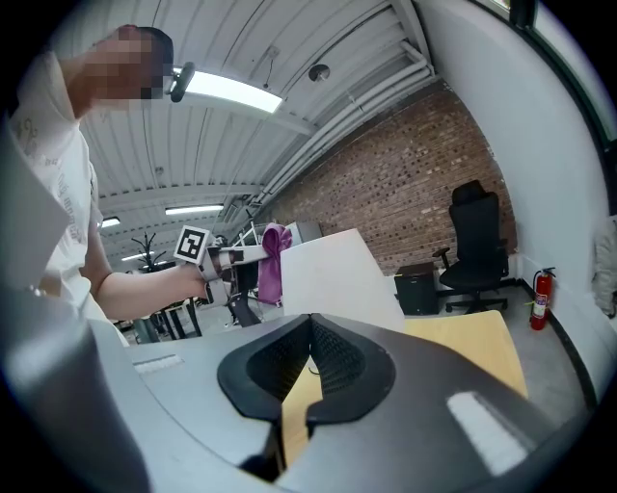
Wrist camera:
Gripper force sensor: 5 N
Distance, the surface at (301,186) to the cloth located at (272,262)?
271 centimeters.
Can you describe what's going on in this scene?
A person in a light-coloured shirt is using a hand-held gripper with a black-and-white square marker on it, near a purple cloth and a large white panel or box. In the foreground are the black jaws of another gripper, above a light wooden surface. Behind them is an office-like room with a brick wall, a black office chair and a red fire extinguisher.
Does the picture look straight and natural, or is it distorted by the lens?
Distorted, with a strong fisheye curve.
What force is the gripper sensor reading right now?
The gripper force sensor reads 5 N.
